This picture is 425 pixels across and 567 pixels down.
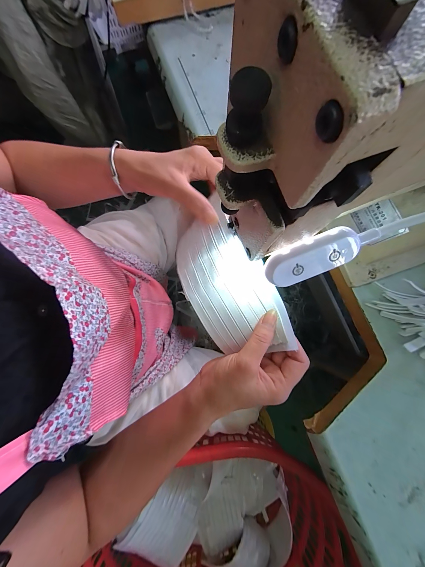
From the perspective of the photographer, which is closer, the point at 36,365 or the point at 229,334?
the point at 36,365

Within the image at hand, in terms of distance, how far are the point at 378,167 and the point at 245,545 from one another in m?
0.915

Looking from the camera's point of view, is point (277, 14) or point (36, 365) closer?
point (277, 14)

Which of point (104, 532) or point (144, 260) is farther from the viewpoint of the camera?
point (144, 260)

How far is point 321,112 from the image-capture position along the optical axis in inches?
2.23

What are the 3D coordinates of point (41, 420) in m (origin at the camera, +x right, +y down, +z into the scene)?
(-0.133, 0.105, 0.173)

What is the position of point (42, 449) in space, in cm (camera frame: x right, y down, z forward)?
(-13.2, 12.7, 17.4)

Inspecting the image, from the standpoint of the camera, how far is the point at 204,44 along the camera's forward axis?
0.456 metres

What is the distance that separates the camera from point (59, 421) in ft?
0.615

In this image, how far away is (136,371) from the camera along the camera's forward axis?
0.391 meters

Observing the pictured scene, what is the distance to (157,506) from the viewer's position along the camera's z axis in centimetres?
59.1

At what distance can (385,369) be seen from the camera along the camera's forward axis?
37.2cm

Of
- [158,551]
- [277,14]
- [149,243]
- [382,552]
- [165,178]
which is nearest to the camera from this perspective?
[277,14]

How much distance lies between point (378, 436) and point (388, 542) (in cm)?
13.3

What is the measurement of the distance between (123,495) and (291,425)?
1037 millimetres

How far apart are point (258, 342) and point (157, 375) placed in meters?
0.292

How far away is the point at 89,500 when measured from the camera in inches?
10.19

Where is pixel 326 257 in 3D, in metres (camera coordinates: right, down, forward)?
(0.092, -0.022, 0.182)

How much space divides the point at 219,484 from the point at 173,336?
0.461 metres

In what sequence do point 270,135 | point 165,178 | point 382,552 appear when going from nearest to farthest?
point 270,135
point 165,178
point 382,552

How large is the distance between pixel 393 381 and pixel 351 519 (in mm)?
212

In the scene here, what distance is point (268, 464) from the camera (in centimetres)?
71.3

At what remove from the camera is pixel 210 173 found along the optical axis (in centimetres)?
26.0
